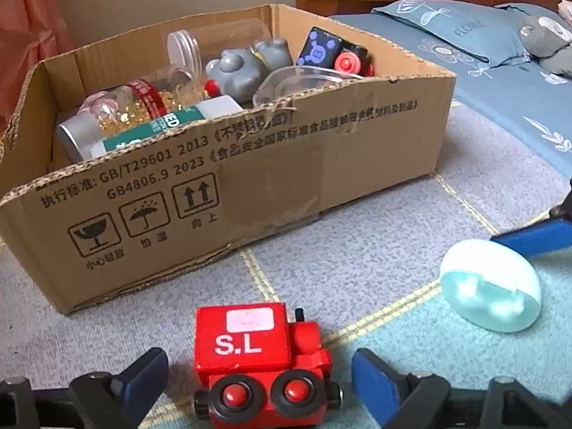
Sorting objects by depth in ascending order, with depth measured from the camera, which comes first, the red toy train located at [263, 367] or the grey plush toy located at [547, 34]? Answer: the red toy train
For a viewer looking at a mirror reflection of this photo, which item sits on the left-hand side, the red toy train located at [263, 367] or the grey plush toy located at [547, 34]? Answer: the grey plush toy
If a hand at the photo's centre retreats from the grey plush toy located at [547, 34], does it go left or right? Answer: left
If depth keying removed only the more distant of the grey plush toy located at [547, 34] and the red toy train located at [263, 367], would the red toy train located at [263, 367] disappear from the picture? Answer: no
